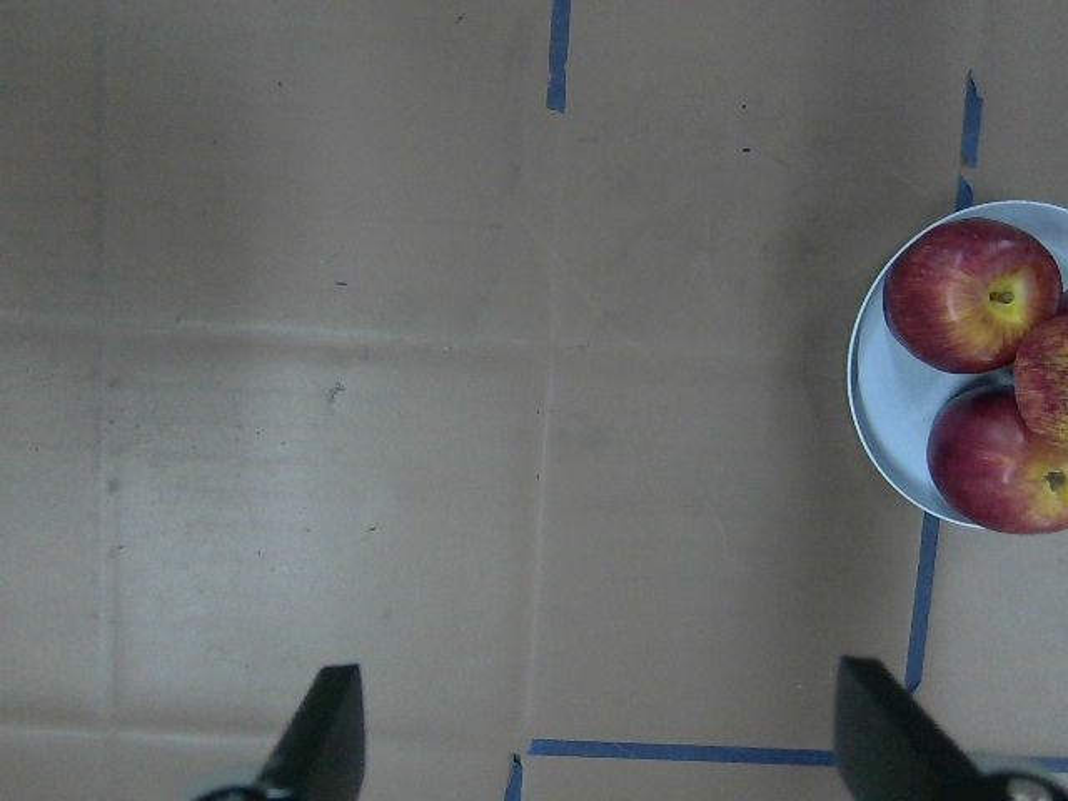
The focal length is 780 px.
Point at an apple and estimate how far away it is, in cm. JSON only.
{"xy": [977, 282], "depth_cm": 36.7}
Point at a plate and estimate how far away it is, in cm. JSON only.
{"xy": [898, 392], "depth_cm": 43.5}
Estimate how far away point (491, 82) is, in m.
0.42
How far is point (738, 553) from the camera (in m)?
0.45
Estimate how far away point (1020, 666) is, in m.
0.46
